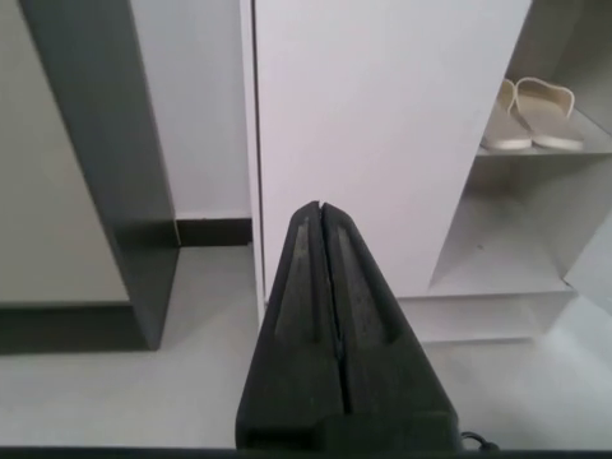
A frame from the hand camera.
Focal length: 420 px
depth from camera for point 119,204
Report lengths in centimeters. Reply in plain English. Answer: I'd say 58.9 cm.
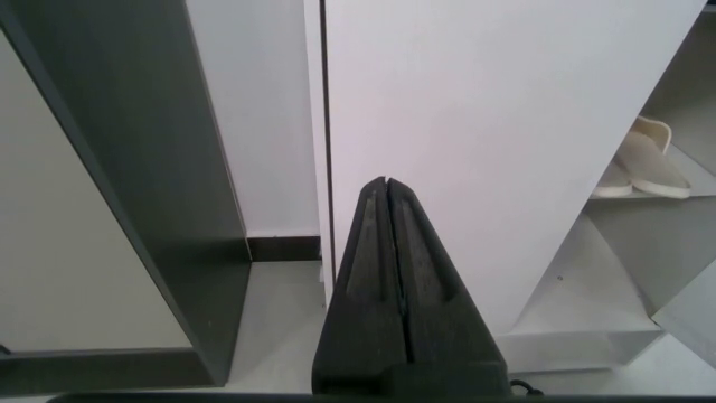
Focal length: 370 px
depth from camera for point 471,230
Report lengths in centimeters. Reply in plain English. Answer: I'd say 40.9 cm.
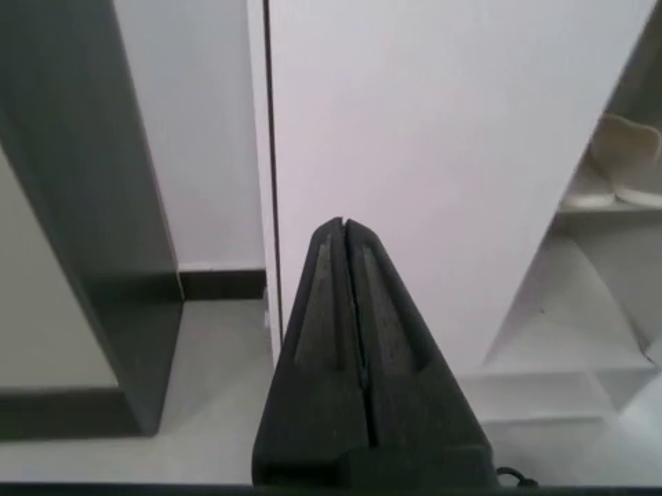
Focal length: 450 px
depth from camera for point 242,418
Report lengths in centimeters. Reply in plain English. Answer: I'd say 72.8 cm.
